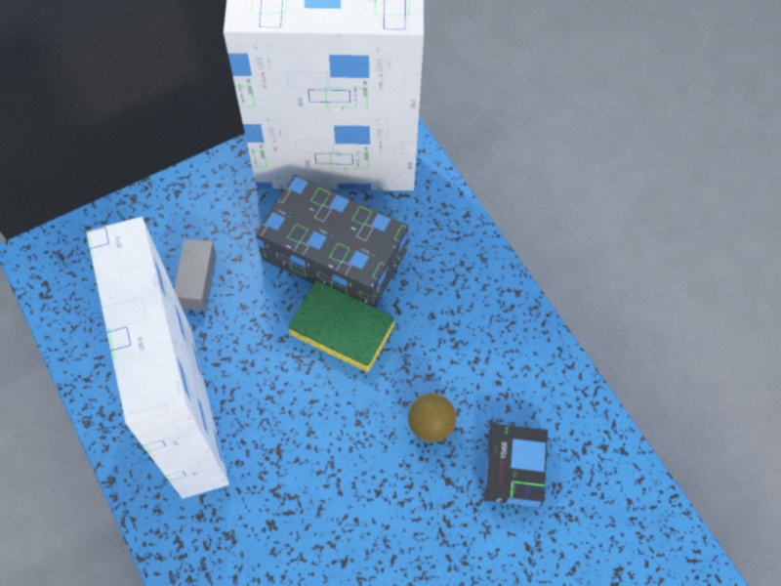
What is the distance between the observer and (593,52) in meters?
2.323

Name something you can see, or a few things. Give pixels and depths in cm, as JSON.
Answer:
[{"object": "ball", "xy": [431, 417], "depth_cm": 111.0}]

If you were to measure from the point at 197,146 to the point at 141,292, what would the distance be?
74.8 cm

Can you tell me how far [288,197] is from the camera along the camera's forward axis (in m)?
1.214

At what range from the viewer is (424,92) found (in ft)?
7.439

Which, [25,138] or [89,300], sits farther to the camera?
[25,138]

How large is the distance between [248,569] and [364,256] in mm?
384

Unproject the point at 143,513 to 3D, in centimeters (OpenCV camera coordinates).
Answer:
(-28.0, 25.0, 111.5)

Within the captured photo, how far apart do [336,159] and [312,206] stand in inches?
2.84

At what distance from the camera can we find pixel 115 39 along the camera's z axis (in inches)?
52.50

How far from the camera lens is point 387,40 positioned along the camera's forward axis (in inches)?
40.56

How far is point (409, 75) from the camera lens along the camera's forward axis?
1083 mm

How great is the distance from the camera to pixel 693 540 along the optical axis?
1109 mm

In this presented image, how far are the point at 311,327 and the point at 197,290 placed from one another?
0.485 feet

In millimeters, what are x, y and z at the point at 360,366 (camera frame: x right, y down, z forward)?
(-36, 89, 1185)

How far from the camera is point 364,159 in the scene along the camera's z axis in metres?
1.235

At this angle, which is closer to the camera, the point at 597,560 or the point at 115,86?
the point at 597,560

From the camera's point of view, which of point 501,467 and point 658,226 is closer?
point 501,467
